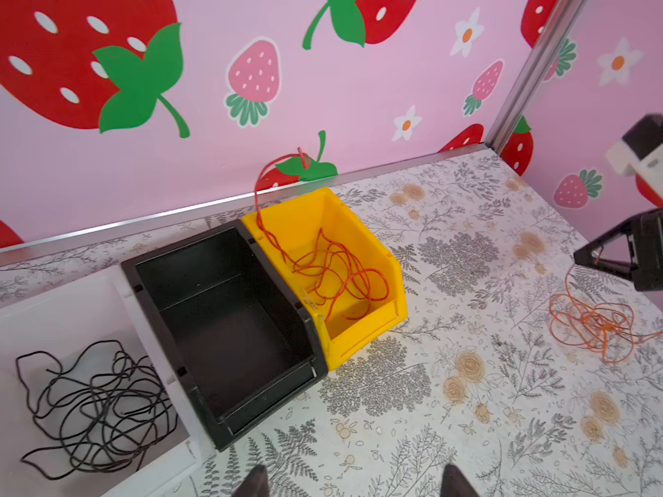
<question>Would someone who claims the black bin at (228, 318) lies right of the image centre be mistaken?</question>
<answer>yes</answer>
<question>If a hook dragged the black bin at (228, 318) horizontally until it lined up with the picture's centre, would it move left or right?</question>
<answer>right</answer>
